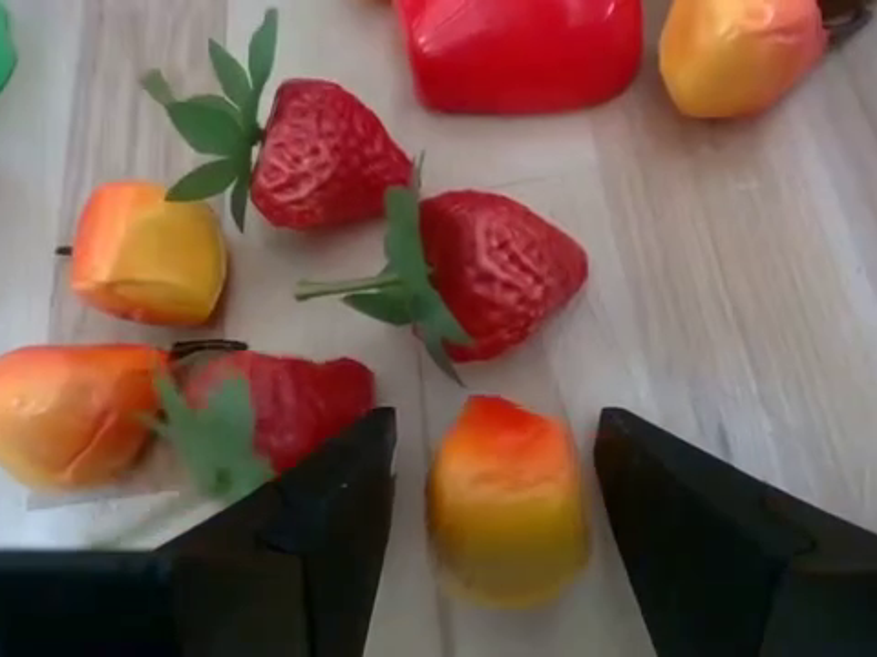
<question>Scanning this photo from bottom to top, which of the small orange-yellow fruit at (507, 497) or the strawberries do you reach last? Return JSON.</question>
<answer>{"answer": "the strawberries"}</answer>
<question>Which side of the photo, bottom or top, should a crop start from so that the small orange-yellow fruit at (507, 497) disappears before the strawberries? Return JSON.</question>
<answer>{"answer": "bottom"}</answer>
